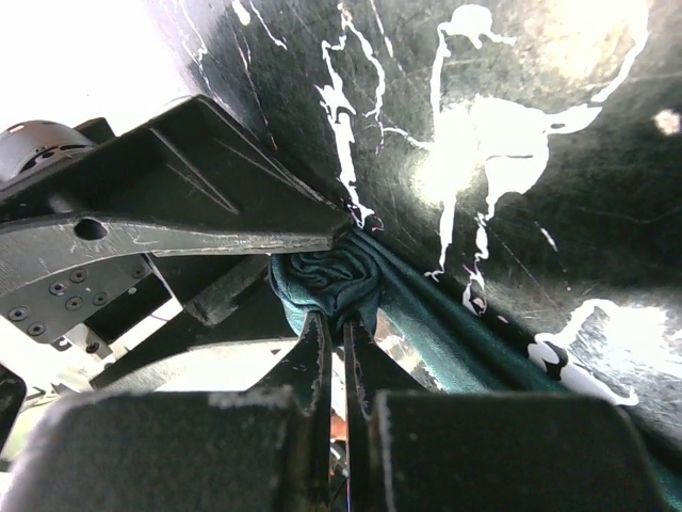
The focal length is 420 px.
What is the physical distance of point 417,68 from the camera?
0.238 feet

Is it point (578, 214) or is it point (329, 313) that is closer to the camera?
point (578, 214)

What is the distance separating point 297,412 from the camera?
0.040m

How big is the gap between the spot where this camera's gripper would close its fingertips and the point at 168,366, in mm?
88

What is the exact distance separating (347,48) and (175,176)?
0.275ft

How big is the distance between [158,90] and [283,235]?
0.550 feet

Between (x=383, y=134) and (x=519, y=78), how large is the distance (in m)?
0.039

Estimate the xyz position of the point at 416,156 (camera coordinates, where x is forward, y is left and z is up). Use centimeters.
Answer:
(8.9, -1.5, 2.2)

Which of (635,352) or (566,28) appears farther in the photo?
(635,352)

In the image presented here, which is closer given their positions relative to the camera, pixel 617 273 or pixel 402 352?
pixel 617 273

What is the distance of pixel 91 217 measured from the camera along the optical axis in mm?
116

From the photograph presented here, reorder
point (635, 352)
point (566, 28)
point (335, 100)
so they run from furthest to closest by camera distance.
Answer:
point (335, 100), point (635, 352), point (566, 28)

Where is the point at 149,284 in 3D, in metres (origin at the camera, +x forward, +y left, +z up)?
(0.185, 0.087, -0.011)

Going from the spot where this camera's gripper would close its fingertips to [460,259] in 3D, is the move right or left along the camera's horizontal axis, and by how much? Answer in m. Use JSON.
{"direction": "right", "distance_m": 0.030}

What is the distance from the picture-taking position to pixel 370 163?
0.106m

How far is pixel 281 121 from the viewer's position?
0.131m

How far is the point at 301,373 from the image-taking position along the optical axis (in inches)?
3.44

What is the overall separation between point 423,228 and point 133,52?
8.14 inches

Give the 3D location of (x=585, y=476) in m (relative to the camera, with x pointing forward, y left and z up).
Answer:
(0.030, -0.018, -0.016)

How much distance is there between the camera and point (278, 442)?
3.5cm

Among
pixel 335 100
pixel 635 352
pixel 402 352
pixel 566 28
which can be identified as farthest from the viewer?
pixel 402 352

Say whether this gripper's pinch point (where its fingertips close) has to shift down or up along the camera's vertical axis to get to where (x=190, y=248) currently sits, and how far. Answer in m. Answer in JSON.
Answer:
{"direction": "up", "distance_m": 0.023}

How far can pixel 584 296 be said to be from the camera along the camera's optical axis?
77mm

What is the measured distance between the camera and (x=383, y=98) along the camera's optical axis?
3.34 inches

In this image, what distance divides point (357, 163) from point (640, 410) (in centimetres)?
8.5

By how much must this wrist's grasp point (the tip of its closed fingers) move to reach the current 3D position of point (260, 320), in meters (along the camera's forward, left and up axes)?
(0.036, 0.036, -0.007)

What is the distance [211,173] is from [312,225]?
4.2cm
